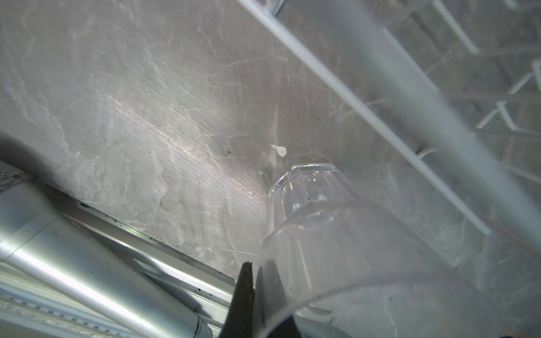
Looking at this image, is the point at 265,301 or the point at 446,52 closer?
the point at 265,301

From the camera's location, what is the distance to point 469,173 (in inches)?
6.58

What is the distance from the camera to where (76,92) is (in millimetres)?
122

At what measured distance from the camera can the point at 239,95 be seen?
0.131 meters

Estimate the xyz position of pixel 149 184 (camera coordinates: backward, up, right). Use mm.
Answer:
(-147, -15, -89)

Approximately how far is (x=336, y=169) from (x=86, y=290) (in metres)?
0.207

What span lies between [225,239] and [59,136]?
0.139m

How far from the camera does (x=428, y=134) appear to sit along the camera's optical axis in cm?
15.2

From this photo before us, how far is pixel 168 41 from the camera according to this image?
0.118 metres

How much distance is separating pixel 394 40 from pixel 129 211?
228mm

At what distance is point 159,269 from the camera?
0.583 ft

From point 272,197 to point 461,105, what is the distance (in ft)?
0.527

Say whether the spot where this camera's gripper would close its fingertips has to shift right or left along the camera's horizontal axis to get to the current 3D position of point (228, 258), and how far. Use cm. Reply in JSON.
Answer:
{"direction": "left", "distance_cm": 3.2}

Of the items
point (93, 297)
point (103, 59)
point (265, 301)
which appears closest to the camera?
point (265, 301)

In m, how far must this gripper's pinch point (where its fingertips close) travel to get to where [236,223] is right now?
0.074

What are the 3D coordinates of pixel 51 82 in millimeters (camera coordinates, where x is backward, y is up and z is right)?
(-119, 48, -134)

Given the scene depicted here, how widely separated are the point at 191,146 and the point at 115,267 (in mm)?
110

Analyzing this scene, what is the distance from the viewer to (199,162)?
144 mm

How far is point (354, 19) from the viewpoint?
12.1cm

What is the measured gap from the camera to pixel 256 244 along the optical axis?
0.570ft

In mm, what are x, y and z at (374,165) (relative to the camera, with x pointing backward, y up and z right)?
(-157, -1, 91)

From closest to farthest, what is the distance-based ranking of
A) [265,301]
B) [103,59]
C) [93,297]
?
[265,301] < [103,59] < [93,297]

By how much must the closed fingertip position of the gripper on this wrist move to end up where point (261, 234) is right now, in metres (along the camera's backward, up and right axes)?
(-0.076, -0.009, -0.002)

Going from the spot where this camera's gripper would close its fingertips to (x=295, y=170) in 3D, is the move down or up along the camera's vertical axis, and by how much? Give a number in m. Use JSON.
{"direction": "up", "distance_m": 0.045}

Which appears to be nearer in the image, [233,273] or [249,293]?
[249,293]

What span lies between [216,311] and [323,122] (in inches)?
8.16
